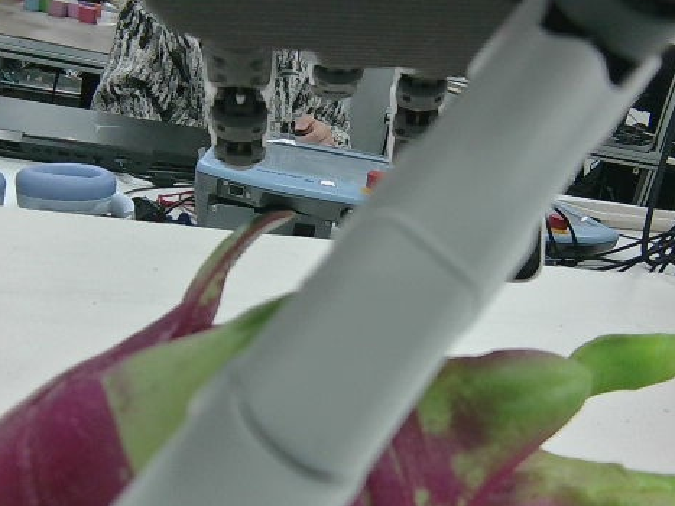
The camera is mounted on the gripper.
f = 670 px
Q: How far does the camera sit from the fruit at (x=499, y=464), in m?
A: 0.134 m.
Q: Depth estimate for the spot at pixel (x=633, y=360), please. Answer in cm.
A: 19.5 cm.
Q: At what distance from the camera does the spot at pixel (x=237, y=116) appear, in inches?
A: 6.2 in.
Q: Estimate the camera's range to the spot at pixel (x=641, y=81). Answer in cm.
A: 7.3 cm.
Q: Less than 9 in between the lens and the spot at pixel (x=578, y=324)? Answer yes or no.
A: No.
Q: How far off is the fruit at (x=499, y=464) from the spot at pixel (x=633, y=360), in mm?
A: 83 mm.
